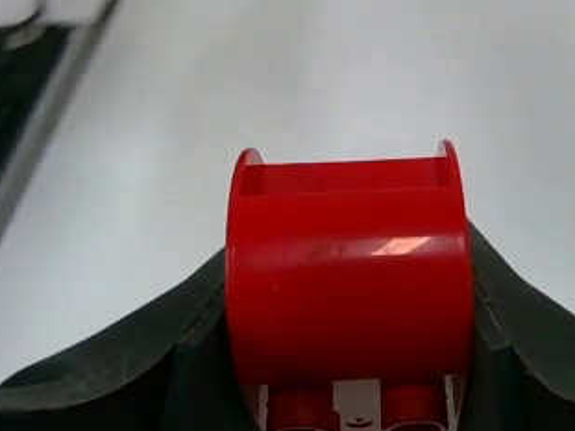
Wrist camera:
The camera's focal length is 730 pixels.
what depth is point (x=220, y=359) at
approximately 9.6 cm
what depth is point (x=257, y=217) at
approximately 9.9 cm
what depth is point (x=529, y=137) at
approximately 46.0 cm
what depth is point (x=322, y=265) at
approximately 9.6 cm
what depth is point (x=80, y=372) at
approximately 8.0 cm
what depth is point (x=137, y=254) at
approximately 48.9 cm
